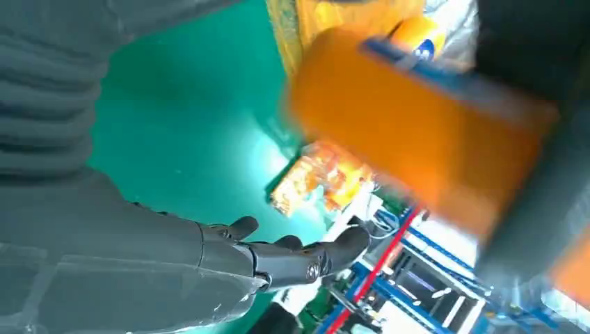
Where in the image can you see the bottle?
(431,133)

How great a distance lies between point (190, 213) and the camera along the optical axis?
1.220ft

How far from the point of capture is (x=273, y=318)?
2.735 ft

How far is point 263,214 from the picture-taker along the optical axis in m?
0.518
